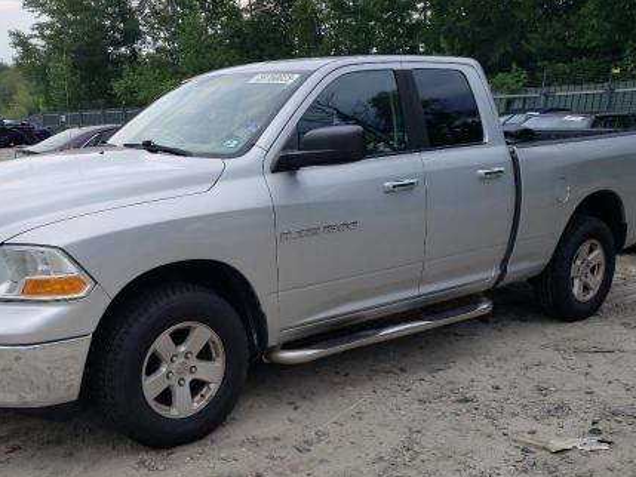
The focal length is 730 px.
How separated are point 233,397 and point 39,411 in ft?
3.23

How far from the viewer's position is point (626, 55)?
3067cm

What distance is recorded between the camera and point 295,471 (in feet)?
11.2

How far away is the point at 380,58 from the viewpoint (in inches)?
183

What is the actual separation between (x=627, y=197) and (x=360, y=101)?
9.11ft

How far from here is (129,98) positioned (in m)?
53.6

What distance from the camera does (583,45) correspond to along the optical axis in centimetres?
3329

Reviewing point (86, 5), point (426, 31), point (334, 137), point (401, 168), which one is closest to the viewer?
point (334, 137)

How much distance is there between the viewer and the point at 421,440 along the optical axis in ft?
12.4

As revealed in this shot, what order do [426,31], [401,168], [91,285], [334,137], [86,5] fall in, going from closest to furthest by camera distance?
[91,285], [334,137], [401,168], [426,31], [86,5]

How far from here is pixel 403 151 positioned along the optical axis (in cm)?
450

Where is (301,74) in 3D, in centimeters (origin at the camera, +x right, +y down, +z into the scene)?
(-10, -93, 421)

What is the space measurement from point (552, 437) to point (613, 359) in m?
1.44

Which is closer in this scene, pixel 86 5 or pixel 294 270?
pixel 294 270

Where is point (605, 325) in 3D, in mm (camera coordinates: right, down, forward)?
(2211, 676, 5808)

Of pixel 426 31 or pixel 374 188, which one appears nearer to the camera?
pixel 374 188

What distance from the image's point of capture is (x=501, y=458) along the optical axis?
3615 mm

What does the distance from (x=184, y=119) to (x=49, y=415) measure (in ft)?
6.70

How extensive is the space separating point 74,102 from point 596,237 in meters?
60.7

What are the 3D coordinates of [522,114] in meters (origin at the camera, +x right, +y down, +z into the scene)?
(3.96, -2.40, 14.78)

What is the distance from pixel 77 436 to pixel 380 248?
77.7 inches

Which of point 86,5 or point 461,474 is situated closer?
point 461,474

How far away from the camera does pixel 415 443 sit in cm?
374
